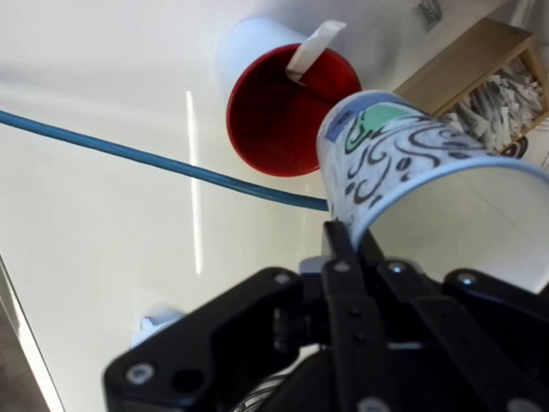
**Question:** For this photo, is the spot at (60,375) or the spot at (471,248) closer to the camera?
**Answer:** spot at (471,248)

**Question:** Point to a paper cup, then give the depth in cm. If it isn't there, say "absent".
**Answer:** (385,151), 16.5 centimetres

